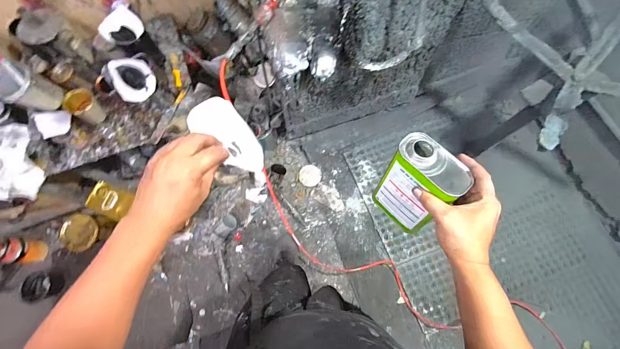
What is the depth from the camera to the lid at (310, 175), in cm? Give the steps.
Opposite edges: (298, 176), (321, 176)
Physical size across the line of sight ≈ 12.2 cm
Apparent size = 321 − 298 = 23 px
Focal length ≈ 290 px
Distance from the camera = focal length × physical size ÷ apparent size = 290 × 12.2 ÷ 23 = 153.8 cm
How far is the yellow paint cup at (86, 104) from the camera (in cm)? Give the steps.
Opposite edges: (65, 94), (106, 116)
Physical size across the line of sight ≈ 15.6 cm
Apparent size = √((106 − 65)² + (116 − 94)²) = 47 px
Distance from the camera = focal length × physical size ÷ apparent size = 290 × 15.6 ÷ 47 = 96.3 cm
